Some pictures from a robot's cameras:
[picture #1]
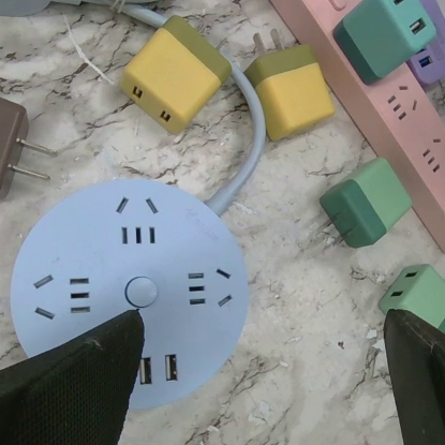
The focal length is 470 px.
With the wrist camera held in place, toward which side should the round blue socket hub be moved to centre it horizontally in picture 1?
right
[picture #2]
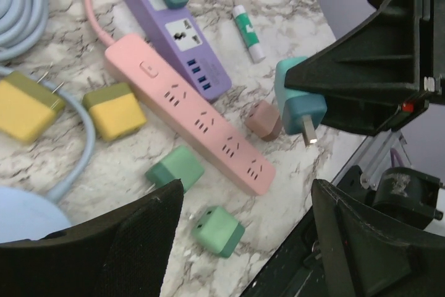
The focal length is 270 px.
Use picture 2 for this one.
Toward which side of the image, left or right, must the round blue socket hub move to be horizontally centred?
right
